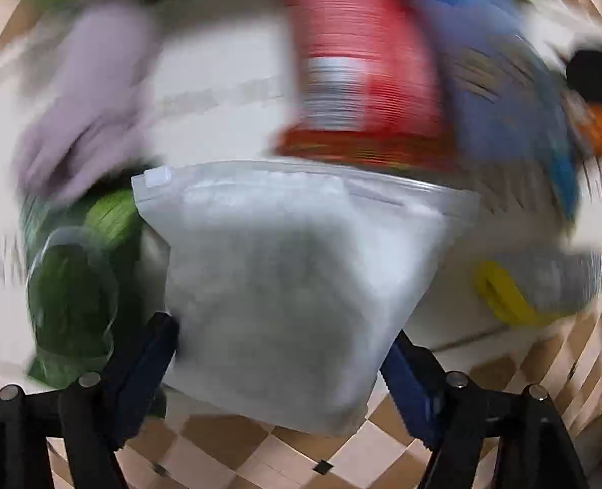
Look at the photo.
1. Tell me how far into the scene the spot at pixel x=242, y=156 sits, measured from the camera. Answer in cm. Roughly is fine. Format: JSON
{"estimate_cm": 13}
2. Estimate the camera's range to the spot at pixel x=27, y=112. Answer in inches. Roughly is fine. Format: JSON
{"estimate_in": 5}
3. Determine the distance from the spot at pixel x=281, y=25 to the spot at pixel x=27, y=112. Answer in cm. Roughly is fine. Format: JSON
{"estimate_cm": 16}
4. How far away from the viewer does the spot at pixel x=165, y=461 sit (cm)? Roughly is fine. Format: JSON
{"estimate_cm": 16}
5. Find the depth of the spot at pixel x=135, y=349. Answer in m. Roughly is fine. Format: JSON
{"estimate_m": 0.08}
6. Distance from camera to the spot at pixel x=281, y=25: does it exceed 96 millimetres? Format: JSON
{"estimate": true}
